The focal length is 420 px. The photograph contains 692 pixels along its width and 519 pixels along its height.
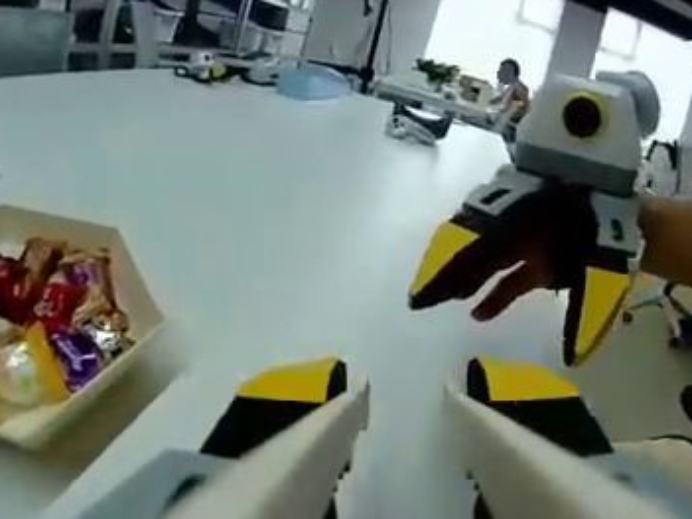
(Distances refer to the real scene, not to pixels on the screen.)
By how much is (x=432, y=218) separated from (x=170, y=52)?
2.661 meters

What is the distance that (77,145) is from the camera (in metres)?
0.476

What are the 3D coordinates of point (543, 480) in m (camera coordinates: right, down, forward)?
(0.031, 0.039, 0.057)

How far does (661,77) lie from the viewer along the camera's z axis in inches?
158.57

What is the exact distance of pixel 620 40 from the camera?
160.63 inches

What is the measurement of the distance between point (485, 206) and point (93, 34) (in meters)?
2.723

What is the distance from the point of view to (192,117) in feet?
2.413

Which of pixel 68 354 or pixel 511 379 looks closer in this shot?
pixel 511 379

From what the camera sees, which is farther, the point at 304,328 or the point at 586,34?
the point at 586,34

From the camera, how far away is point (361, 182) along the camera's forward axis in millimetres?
623

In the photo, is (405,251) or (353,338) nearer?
(353,338)

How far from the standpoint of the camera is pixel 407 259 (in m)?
0.429

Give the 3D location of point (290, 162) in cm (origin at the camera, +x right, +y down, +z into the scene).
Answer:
(-8.7, -14.6, 62.5)

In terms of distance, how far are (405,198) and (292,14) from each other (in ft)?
13.868

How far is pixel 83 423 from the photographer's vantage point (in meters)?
0.174

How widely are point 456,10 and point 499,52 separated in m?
0.824

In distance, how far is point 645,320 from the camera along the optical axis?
2022 millimetres

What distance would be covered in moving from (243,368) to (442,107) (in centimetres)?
314.7

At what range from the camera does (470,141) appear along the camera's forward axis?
129.1cm

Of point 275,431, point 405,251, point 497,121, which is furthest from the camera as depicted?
point 497,121

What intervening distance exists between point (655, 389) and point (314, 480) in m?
2.020

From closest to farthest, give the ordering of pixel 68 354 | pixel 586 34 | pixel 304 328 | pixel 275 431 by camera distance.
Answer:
1. pixel 275 431
2. pixel 68 354
3. pixel 304 328
4. pixel 586 34

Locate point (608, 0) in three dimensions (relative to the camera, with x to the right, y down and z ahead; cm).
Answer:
(344.7, -330.3, 389.2)
